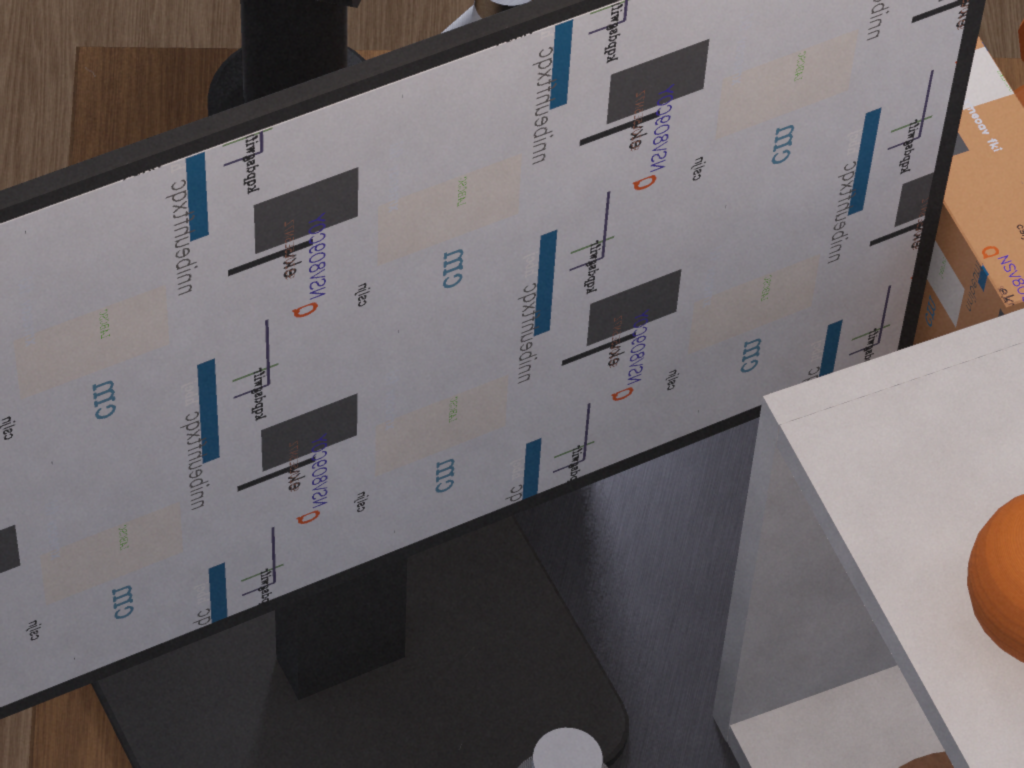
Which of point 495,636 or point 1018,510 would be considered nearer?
point 1018,510

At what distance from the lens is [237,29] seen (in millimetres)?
2922

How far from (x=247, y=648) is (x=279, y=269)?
14.13 inches

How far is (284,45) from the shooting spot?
1882 millimetres

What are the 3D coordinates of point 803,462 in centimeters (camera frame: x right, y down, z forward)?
(11.9, 3.2, 156.1)

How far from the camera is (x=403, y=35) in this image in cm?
292.5

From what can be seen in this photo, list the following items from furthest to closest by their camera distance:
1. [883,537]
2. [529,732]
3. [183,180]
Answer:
[529,732]
[883,537]
[183,180]

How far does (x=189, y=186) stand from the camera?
1413 mm

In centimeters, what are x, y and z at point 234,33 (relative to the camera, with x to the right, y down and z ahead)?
(-21.2, -26.8, 292.0)

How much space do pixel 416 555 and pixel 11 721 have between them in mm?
810

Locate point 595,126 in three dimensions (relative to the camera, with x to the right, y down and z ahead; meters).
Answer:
(0.033, -0.102, 1.506)

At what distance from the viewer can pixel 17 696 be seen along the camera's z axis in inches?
64.59

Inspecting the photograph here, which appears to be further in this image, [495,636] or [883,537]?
[495,636]

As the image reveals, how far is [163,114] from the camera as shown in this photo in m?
1.99

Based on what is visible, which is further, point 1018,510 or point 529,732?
point 529,732

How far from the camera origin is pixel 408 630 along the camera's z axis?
71.07 inches

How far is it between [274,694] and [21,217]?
17.98 inches

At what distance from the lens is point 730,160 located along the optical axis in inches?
61.87

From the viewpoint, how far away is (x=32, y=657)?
1621mm

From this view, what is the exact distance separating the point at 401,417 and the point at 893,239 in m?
0.24

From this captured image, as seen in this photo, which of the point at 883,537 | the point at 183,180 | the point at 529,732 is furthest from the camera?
the point at 529,732

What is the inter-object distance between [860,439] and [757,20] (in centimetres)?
18.5

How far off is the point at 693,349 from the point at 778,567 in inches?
4.04
